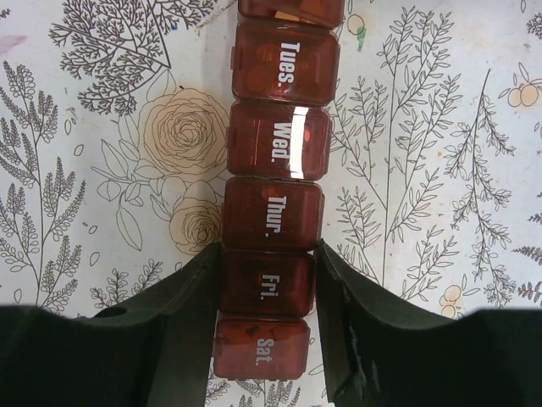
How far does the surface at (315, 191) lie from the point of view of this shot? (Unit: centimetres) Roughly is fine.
13

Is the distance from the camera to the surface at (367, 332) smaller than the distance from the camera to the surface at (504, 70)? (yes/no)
yes

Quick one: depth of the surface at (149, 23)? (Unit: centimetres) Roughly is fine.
14

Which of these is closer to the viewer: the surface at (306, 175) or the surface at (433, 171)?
surface at (306, 175)

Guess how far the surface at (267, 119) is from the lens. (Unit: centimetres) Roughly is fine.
12

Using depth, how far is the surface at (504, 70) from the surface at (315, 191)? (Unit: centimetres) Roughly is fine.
11

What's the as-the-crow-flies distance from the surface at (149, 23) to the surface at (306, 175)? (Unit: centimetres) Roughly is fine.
9

